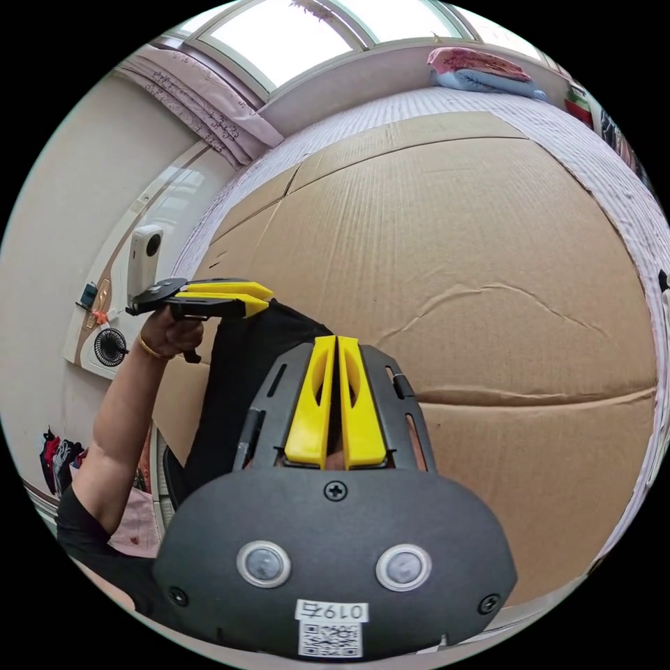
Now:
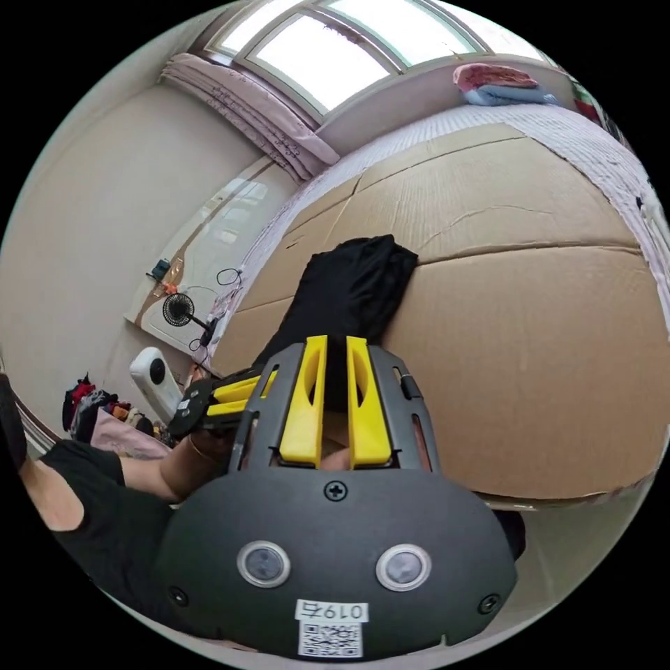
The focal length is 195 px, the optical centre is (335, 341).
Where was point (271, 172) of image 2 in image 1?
[205, 158]
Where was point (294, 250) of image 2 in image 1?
[217, 270]
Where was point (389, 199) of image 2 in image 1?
[329, 218]
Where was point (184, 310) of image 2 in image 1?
[116, 346]
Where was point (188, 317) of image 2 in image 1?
[122, 353]
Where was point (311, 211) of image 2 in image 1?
[240, 211]
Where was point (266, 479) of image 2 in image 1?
on the gripper
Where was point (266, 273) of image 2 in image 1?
hidden
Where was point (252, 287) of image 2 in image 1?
hidden
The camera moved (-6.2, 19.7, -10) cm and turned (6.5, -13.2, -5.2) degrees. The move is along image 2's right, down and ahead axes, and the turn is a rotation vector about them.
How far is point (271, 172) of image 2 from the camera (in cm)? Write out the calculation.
Match in image 1: (205, 158)
Lens distortion: too large to triangulate
Estimated depth ≈ 163.0 cm
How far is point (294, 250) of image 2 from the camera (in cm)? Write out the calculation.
Match in image 1: (217, 270)
Lens distortion: too large to triangulate
Estimated depth ≈ 74.1 cm
